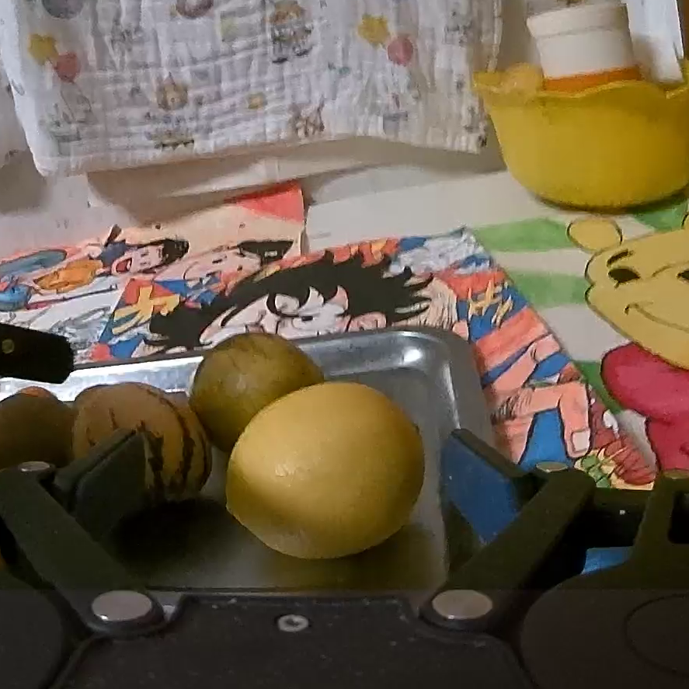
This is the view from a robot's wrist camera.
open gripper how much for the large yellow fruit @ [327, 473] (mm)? about 60 millimeters
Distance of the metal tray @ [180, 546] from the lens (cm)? about 19.5 centimeters
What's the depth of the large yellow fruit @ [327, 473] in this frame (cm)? about 15.7 centimeters
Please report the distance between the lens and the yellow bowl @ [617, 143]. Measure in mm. about 341 millimeters
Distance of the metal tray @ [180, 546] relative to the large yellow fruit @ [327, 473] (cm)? about 7.5 centimeters
